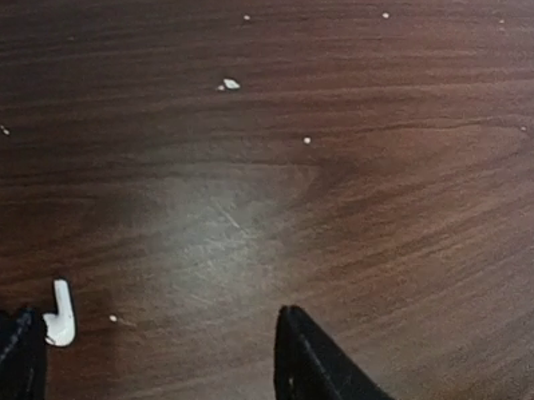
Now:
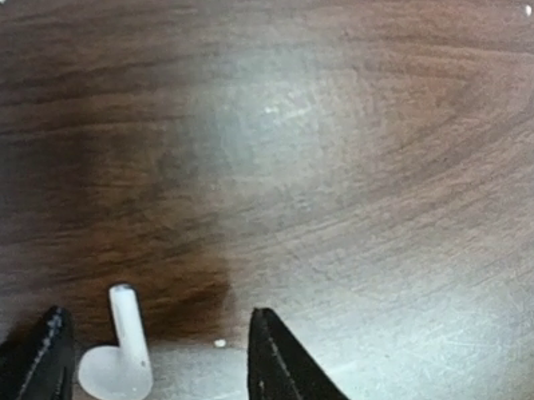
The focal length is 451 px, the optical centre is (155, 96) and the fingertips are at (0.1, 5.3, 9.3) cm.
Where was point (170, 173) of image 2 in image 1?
[90, 223]
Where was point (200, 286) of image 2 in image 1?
[101, 284]
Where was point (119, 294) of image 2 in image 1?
[59, 285]
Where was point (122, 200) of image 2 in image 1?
[63, 236]
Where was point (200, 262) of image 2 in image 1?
[102, 271]
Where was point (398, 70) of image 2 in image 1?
[219, 176]
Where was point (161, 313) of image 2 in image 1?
[80, 298]
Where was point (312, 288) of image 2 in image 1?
[166, 290]
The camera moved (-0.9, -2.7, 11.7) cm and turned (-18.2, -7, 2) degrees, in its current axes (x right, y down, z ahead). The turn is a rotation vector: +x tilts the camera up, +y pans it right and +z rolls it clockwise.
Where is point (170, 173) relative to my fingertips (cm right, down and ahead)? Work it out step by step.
Match in image 1: (90, 223)
Lens distortion: small
With the camera's turn undone = (90, 223) rotated by (18.2, 7, -2) degrees = (149, 77)
Disparity in y = 77 - 173 = -96 px
Pixels from centre = 77 - 96 = -19 px
Depth = (focal length × move down - pixels from centre × move ahead) / disparity = (451 × (-2.7) - (-19) × 11.7) / (-96) = (-1217.7 - (-222.3)) / (-96) = -995.4 / (-96) = 10.4 cm
Right of the camera = (x - centre x) × depth / focal length = (170 - 155) × 10.4 / 451 = 0.3 cm
Down from the camera = (y - centre y) × depth / focal length = (173 - 96) × 10.4 / 451 = 1.8 cm
Offset = (right, down, depth) - fingertips = (0.3, 1.8, 10.4) - (0.1, 5.3, 9.3) = (0.2, -3.5, 1.1) cm
Between the fingers? no
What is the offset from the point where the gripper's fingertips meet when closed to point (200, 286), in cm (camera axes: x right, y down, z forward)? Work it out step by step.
Match in image 1: (101, 284)
Lens distortion: noticeable, but triangulation still works here
With the camera's turn undone = (101, 284) rotated by (18.2, 7, -2) degrees = (162, 131)
Disparity in y = 131 - 286 = -155 px
Pixels from centre = 131 - 96 = 35 px
Depth = (focal length × move down - pixels from centre × move ahead) / disparity = (451 × (-2.7) - 35 × 11.7) / (-155) = (-1217.7 - 409.5) / (-155) = -1627.2 / (-155) = 10.5 cm
Right of the camera ≈ 1.1 cm
Down from the camera ≈ 4.7 cm
Offset = (right, down, depth) - fingertips = (1.1, 4.7, 10.5) - (0.1, 5.3, 9.3) = (1.0, -0.6, 1.2) cm
Between the fingers? maybe
